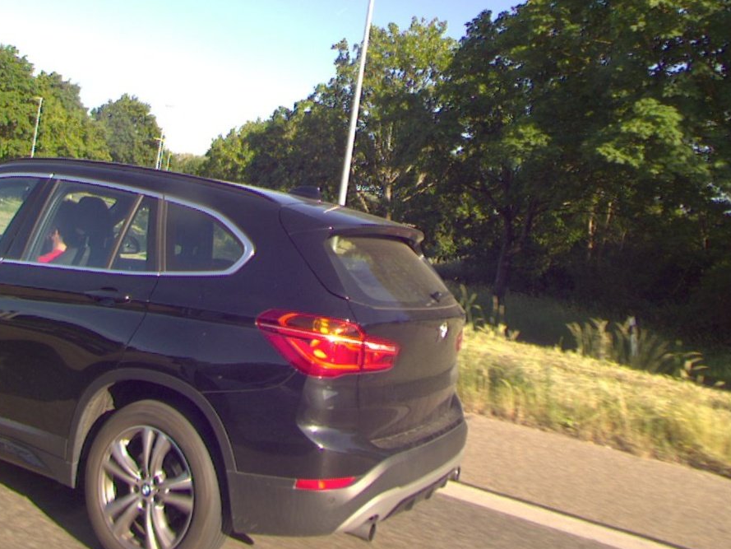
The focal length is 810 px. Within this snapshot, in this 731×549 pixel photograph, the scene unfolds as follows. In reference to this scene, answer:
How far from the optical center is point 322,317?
314 centimetres

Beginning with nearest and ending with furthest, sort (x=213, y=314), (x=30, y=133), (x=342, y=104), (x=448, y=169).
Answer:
1. (x=213, y=314)
2. (x=448, y=169)
3. (x=342, y=104)
4. (x=30, y=133)

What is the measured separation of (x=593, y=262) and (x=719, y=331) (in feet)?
23.6

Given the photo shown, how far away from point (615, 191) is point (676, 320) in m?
6.21

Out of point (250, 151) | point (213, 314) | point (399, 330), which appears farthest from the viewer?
point (250, 151)

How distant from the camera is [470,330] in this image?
296 centimetres

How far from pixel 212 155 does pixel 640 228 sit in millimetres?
48099

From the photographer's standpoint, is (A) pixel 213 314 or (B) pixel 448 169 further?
(B) pixel 448 169

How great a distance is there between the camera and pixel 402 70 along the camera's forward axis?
42187 millimetres

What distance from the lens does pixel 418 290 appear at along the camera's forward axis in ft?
9.65

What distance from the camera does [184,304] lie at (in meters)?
3.26

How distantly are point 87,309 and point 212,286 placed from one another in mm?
563

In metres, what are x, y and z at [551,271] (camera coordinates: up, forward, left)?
(0.22, 46.09, -10.10)

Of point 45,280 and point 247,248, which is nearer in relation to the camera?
point 247,248

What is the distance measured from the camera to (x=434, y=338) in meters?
2.92

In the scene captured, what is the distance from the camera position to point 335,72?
41733mm

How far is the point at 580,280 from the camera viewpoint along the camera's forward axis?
130ft

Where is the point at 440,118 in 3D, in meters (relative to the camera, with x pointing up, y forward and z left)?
(5.21, 28.42, -2.56)

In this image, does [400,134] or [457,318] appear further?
[400,134]

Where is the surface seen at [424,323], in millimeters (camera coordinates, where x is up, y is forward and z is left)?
(-166, 2957, -204)

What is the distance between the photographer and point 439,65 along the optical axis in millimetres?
39216

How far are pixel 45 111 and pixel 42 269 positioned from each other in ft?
248

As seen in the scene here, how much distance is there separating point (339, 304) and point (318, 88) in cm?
4004
